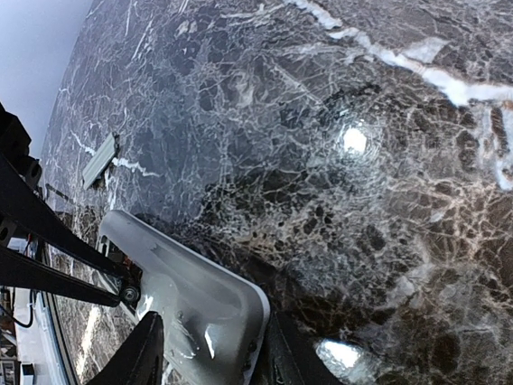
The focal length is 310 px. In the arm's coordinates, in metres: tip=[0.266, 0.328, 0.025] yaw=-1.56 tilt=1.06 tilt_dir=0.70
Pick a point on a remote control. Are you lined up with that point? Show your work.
Remote control: pixel (100, 161)
Spot straight below the gripper: (217, 325)
Gap right in the picture ≈ -0.163 m
Gap up in the picture ≈ 0.101 m
Picture right, in the arm's axes = (cos(yaw), sin(yaw)) = (cos(-1.56), sin(-1.56)) = (0.011, -1.000)
Picture up, in the arm's axes = (-sin(yaw), cos(yaw)) = (1.000, 0.011)
Move = gap right * picture right + gap up * picture up = -0.163 * (0.011, -1.000) + 0.101 * (1.000, 0.011) = (0.099, 0.164) m
Target = tip + move = (0.266, 0.328) + (0.099, 0.164) = (0.365, 0.492) m
Length of the move = sqrt(0.099^2 + 0.164^2) = 0.192 m
Lined up (within 0.02 m)? 0.192 >= 0.02, so no
